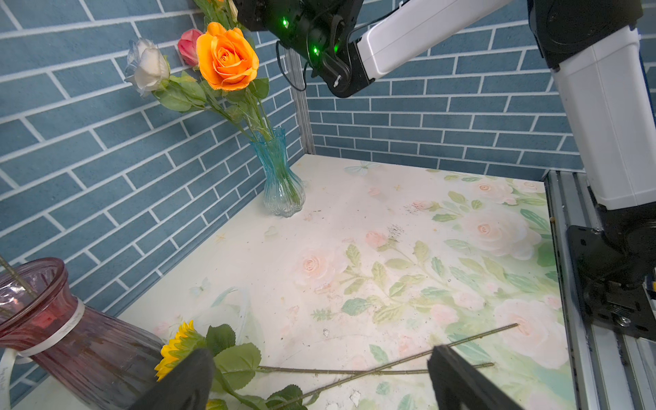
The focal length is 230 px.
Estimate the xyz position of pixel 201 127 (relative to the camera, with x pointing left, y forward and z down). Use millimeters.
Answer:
(282, 544, -204)

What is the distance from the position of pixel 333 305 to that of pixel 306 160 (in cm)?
55.1

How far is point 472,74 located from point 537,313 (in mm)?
498

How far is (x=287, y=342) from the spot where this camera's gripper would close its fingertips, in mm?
309

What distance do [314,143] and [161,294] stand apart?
65.3 centimetres

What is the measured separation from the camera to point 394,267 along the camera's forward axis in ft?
1.442

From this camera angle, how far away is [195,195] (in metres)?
0.571

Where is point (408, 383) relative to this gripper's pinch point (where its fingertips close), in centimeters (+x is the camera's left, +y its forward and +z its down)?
(-11.8, 21.2, 15.4)

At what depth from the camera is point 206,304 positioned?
17.42 inches

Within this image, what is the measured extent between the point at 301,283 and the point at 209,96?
1.176ft

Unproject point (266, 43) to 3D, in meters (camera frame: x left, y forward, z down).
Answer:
(0.150, 0.637, -0.458)

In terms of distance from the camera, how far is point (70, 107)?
1.197ft

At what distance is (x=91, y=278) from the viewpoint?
1.399 ft

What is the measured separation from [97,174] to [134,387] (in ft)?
1.105

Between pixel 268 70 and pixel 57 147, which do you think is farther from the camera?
pixel 268 70

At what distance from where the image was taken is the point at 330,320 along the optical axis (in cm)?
38.5

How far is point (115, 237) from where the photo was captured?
449 mm

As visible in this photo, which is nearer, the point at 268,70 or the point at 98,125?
the point at 98,125

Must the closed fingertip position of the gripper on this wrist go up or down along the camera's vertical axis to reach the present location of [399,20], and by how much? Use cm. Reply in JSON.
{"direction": "up", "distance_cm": 28.1}

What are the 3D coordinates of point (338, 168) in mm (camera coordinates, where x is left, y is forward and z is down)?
(-58, 752, -154)

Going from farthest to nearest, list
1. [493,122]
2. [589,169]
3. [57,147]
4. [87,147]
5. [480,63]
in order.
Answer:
[493,122]
[480,63]
[87,147]
[57,147]
[589,169]

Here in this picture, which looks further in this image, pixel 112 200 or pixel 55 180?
pixel 112 200

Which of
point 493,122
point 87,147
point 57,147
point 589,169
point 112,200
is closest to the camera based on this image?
point 589,169

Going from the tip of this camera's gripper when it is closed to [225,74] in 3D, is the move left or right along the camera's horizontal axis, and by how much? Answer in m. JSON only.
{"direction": "left", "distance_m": 0.128}

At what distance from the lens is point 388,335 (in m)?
0.355

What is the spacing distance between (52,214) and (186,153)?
0.792 feet

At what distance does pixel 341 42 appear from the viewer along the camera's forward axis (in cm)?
32.4
